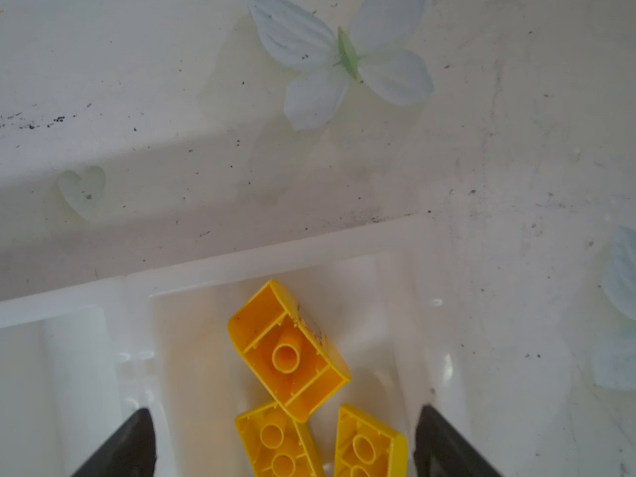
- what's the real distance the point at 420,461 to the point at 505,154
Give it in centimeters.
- 16.9cm.
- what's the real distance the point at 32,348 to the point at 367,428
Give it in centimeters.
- 20.5cm.
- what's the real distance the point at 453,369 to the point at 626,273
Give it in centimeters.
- 14.6cm.
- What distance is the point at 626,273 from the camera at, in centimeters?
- 20.4cm.
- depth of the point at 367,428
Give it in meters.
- 0.175m.
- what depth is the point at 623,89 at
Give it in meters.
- 0.203m.
